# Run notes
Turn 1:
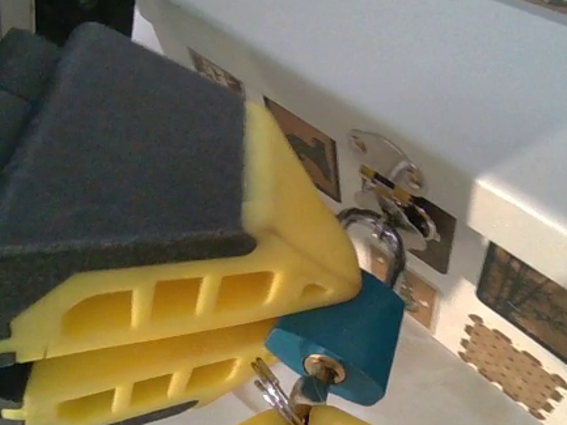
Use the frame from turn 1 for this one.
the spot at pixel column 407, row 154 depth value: 106 mm
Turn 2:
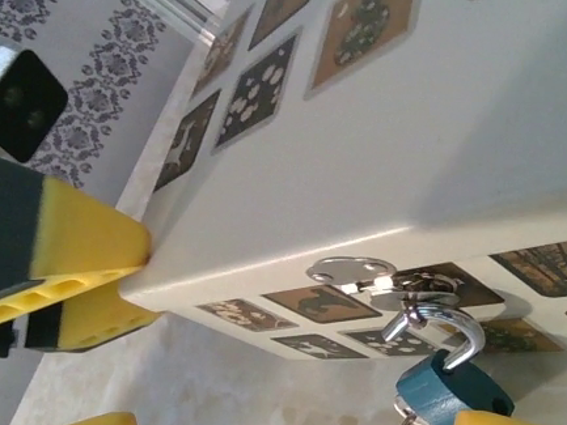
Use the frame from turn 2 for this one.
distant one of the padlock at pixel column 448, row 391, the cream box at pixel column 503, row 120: the padlock
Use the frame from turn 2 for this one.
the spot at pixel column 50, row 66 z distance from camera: 681 mm
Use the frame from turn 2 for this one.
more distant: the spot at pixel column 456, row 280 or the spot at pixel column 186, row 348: the spot at pixel column 186, row 348
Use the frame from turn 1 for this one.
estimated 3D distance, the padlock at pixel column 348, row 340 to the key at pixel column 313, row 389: 11 mm
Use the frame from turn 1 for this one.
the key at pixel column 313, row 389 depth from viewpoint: 89 mm
